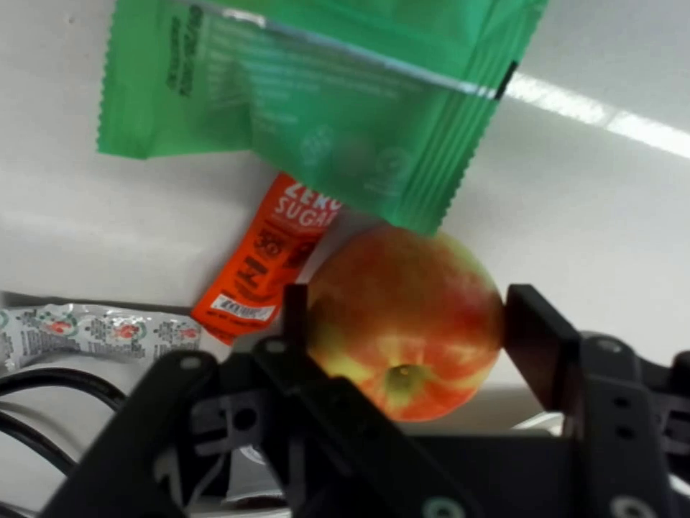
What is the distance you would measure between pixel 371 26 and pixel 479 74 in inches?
1.24

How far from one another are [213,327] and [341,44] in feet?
0.419

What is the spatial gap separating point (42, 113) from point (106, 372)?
0.118 meters

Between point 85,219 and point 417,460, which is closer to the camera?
point 417,460

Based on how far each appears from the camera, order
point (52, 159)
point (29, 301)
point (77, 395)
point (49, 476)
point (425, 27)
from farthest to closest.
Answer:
point (49, 476) > point (77, 395) > point (29, 301) > point (52, 159) > point (425, 27)

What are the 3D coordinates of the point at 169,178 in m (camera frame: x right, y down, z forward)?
(-0.056, -0.026, 0.165)

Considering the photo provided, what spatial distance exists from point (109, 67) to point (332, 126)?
5.7 centimetres

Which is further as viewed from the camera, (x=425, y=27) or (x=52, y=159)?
(x=52, y=159)

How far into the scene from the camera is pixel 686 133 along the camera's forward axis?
0.185 m

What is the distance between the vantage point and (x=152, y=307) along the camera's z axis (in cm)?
20.4

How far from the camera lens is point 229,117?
0.125 m

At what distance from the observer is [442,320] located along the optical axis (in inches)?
5.89

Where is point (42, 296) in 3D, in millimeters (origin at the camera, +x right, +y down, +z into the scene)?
(-114, 14, 191)

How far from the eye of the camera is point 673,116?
180mm

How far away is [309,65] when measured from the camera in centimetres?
11.8

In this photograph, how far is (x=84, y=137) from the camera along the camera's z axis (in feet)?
0.496

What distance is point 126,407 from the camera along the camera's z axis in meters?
0.097
